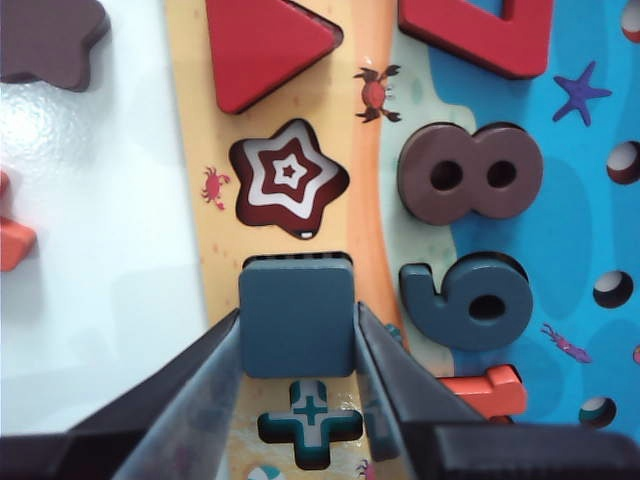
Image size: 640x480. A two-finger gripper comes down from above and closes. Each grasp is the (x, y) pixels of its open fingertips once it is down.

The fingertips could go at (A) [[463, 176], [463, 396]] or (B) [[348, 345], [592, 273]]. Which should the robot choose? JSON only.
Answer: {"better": "B", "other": "blocked"}

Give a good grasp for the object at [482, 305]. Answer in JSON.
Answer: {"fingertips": [[374, 377], [569, 208]]}

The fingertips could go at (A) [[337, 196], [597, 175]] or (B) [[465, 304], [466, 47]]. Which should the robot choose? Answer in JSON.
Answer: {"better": "A", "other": "blocked"}

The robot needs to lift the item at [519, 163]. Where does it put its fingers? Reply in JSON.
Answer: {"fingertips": [[318, 134], [606, 214]]}

